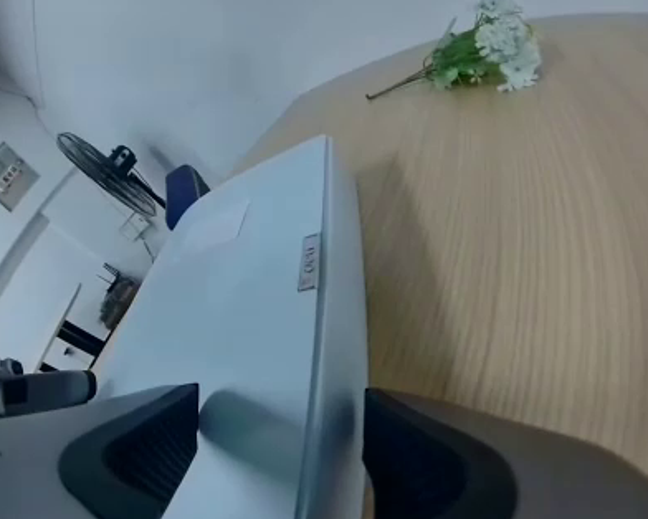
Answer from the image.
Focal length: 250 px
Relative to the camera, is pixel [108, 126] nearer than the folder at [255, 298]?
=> no
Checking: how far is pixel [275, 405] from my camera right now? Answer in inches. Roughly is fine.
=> Around 3 in.
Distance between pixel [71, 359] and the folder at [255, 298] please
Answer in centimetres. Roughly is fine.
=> Roughly 341 cm in a straight line.
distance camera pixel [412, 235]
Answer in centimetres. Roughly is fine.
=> That's 18 cm.
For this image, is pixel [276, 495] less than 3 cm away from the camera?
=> no
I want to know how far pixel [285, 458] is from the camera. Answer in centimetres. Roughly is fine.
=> 7 cm, roughly.
